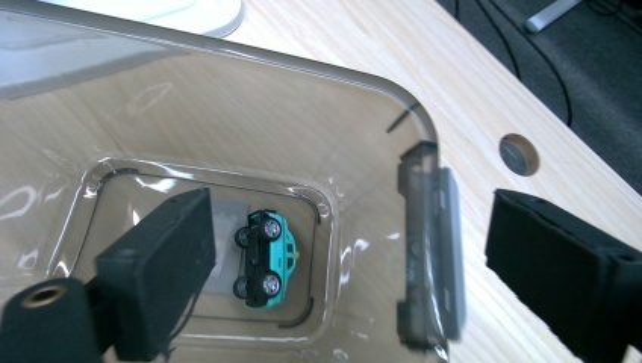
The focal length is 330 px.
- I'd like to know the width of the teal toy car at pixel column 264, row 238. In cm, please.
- Approx. 3.7 cm
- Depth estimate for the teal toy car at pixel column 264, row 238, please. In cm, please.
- Approx. 21.8 cm
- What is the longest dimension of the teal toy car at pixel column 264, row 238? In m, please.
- Approx. 0.063 m
